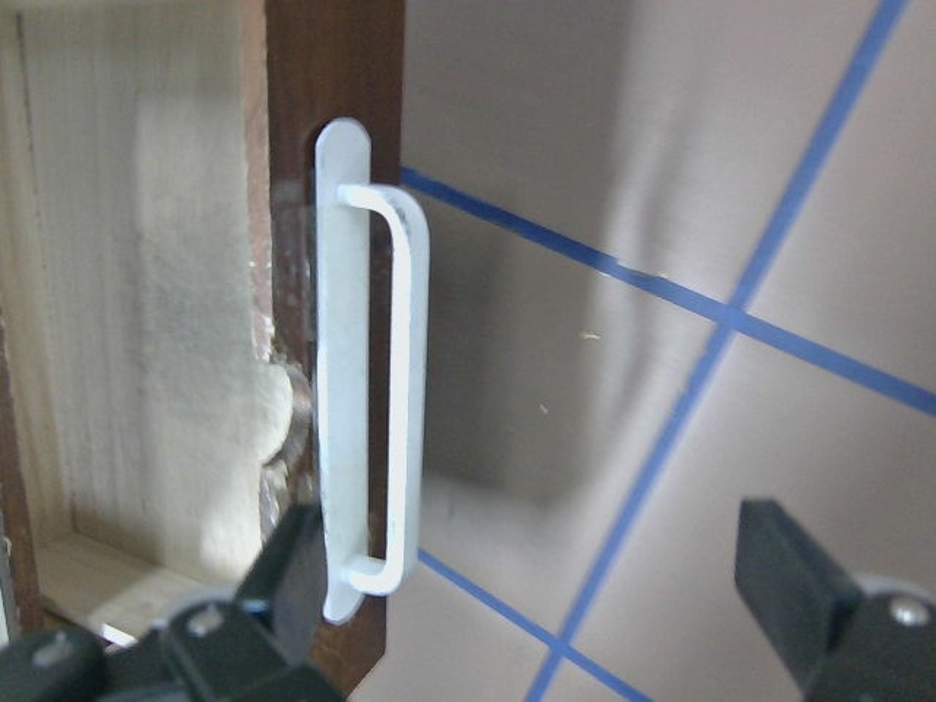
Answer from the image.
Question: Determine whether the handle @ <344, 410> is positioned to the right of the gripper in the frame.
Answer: no

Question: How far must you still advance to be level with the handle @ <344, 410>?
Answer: about 7 centimetres

